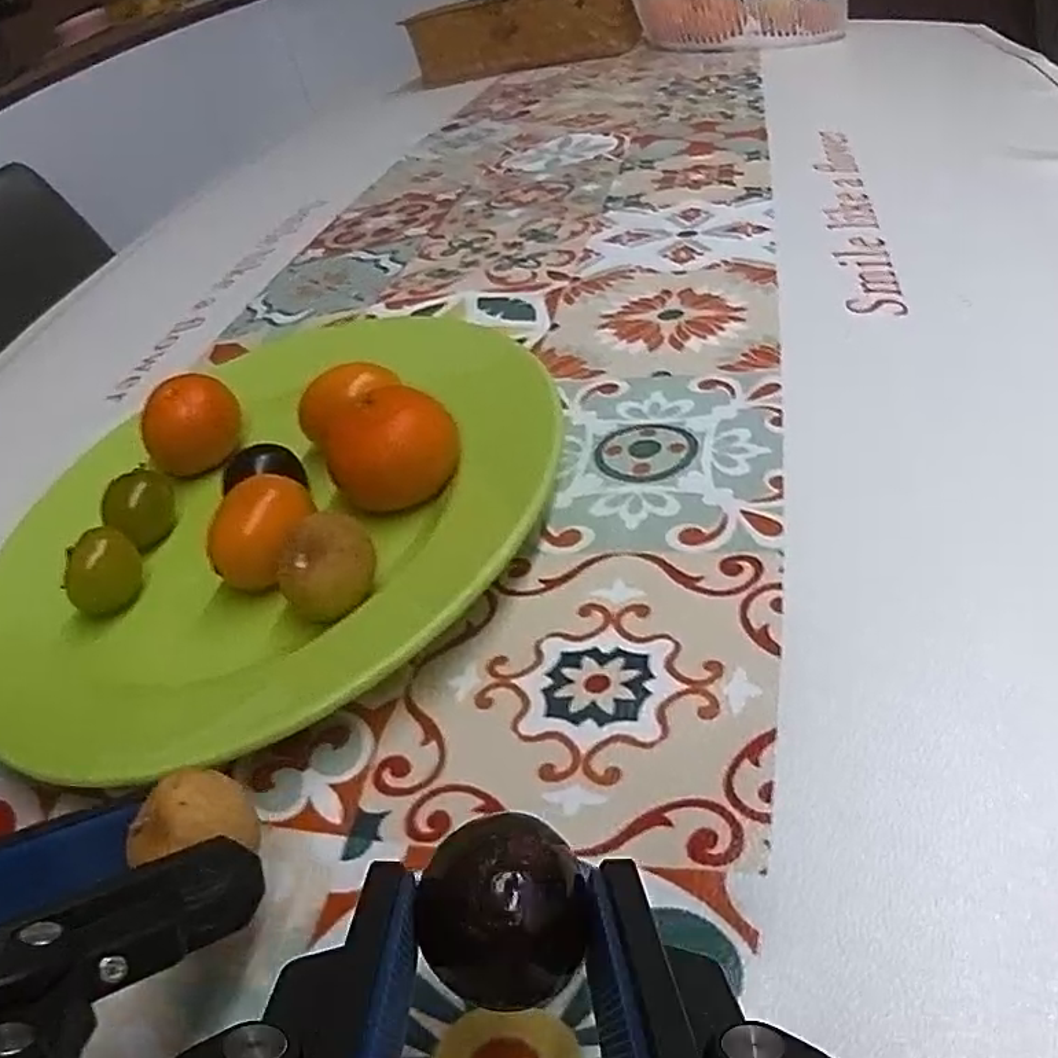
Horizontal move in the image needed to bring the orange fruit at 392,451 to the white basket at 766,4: right.
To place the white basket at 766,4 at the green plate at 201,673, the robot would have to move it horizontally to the left in the image.
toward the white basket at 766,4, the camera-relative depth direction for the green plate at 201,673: farther
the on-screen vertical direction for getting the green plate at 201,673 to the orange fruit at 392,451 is up
